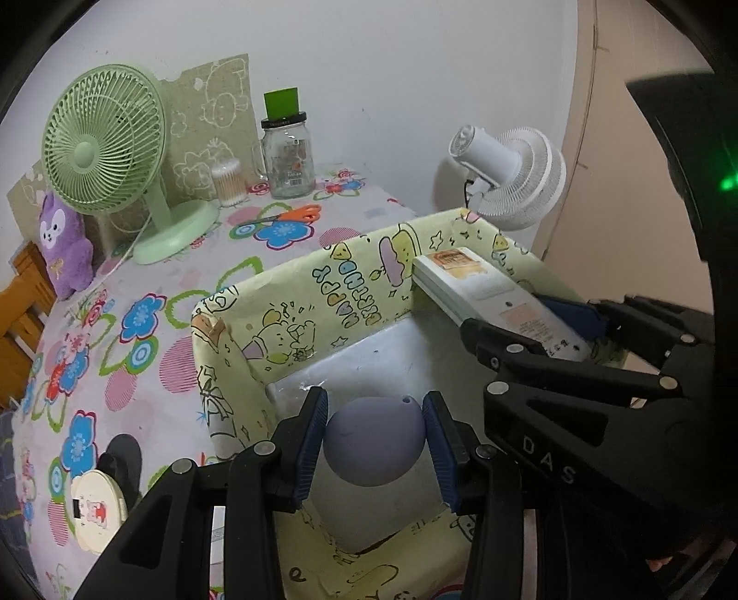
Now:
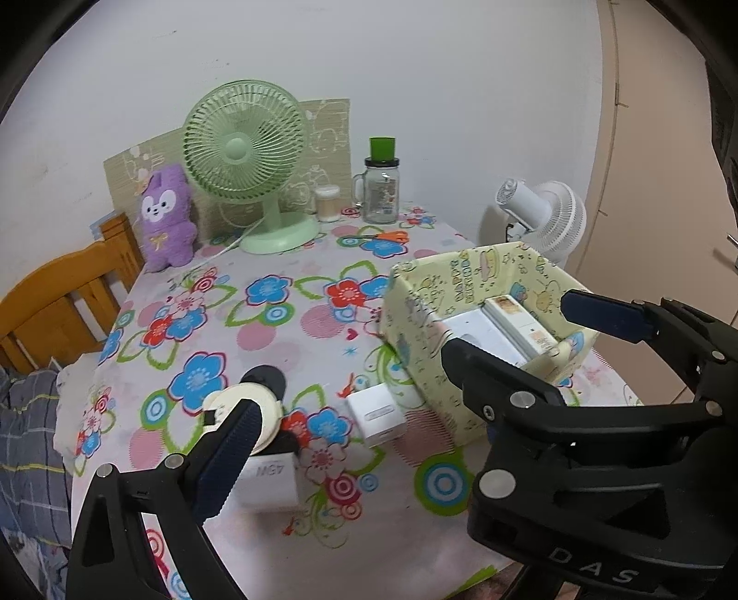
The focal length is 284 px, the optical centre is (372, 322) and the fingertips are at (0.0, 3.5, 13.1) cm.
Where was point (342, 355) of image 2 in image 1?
[197, 419]
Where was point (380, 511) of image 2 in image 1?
out of view
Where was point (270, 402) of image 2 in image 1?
[114, 498]
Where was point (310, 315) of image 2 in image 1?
[172, 354]
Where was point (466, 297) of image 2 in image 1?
[365, 317]
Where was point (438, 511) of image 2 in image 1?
out of view
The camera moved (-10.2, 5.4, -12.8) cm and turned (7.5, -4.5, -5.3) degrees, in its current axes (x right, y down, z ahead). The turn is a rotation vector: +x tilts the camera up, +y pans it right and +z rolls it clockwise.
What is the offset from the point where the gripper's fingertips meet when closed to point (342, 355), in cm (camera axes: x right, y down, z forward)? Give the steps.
Match in image 1: (197, 419)
Lens distortion: too large to triangulate
Depth ≈ 31.4 cm
Right of the camera = (x - centre x) * depth / focal length = (342 - 372) * 31.4 / 284 = -3.3 cm
Down from the camera = (y - centre y) * depth / focal length = (355 - 322) * 31.4 / 284 = 3.6 cm
From the fingertips = (right, down, depth) - fingertips = (-3.3, 3.6, 31.4) - (0.0, 3.5, 13.1) = (-3.3, 0.1, 18.3) cm
Between the fingers? no
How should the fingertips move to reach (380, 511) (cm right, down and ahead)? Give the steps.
Match in image 1: out of view, so can't triangulate
Depth ≈ 18.9 cm
Right of the camera ≈ 0.7 cm
Down from the camera ≈ 15.0 cm
From the fingertips = (right, down, depth) - fingertips = (0.7, 15.0, 18.9) - (0.0, 3.5, 13.1) = (0.7, 11.5, 5.8) cm
Between the fingers? no
